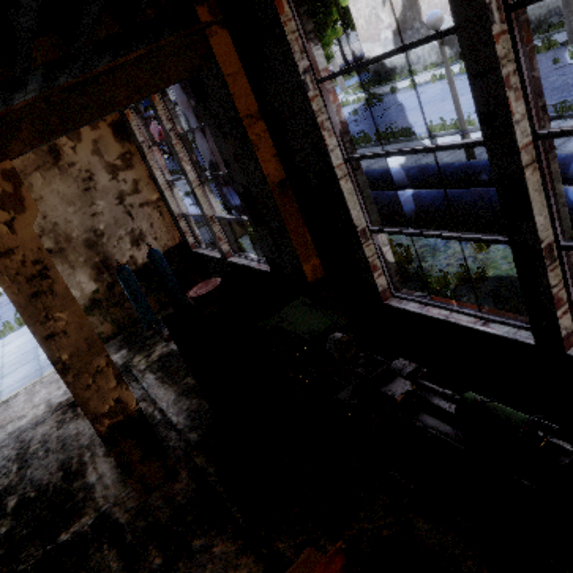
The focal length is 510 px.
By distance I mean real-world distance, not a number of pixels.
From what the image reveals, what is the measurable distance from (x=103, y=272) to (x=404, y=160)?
9.22 m

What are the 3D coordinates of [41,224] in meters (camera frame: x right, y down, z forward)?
(-5.02, -1.26, 9.73)

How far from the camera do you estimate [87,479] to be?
644cm

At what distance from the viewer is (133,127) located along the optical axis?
9.95 m

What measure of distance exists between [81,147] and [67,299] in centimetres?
614

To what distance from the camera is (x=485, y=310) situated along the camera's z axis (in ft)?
15.8

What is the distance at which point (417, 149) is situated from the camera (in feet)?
13.9

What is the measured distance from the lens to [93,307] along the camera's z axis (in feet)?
34.5

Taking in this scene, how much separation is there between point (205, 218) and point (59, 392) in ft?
14.7

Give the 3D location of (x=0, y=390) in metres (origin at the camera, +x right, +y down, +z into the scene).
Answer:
(-6.74, 2.44, 11.02)

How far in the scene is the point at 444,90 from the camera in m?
23.0

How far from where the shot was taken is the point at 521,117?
11.0 ft

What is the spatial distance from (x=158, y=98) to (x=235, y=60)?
131 inches

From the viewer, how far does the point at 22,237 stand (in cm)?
462

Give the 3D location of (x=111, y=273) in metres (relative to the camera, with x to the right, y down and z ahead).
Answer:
(-3.87, -0.28, 10.59)

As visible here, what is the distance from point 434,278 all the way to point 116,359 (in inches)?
243

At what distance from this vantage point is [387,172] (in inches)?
382
